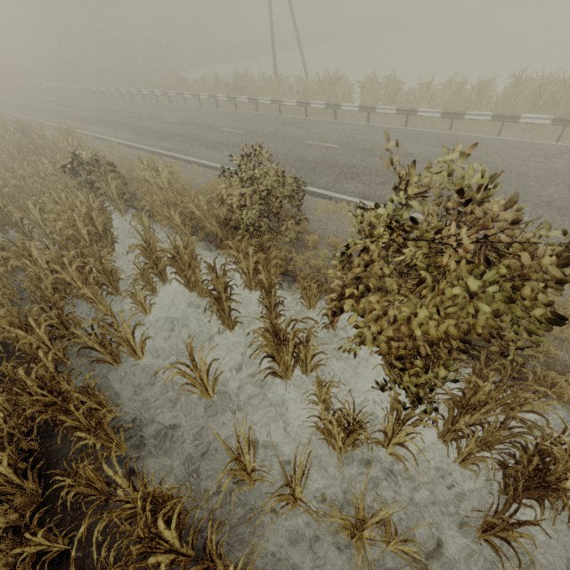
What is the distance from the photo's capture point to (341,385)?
18.3 feet

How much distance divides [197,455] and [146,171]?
9.44 metres

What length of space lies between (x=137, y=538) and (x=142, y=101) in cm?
3081

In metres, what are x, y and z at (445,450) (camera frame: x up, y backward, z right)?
(-2.69, -4.63, 2.61)

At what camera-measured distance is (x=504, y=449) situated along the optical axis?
4.12m

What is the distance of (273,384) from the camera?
5711 millimetres

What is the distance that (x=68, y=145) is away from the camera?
44.2 feet

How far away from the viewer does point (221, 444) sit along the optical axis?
4.97 meters

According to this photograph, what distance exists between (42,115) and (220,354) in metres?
32.0

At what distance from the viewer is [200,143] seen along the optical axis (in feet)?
49.1

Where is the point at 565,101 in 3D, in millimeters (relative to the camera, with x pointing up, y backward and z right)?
(7485, -11656, 11492)

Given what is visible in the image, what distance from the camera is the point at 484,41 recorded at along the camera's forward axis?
113 ft

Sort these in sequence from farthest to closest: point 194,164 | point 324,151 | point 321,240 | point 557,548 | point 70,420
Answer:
point 194,164 > point 324,151 > point 321,240 > point 70,420 > point 557,548

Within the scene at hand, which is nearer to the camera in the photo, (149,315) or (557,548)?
(557,548)

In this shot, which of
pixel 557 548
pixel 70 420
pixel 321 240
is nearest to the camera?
pixel 557 548

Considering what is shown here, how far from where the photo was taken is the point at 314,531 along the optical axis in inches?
159

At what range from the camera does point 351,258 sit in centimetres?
429

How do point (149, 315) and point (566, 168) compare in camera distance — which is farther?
point (566, 168)

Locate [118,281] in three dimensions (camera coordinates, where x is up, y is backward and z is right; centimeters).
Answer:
(8, -767, -449)

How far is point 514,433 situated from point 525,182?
8.61m

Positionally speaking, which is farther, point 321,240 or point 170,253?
point 321,240
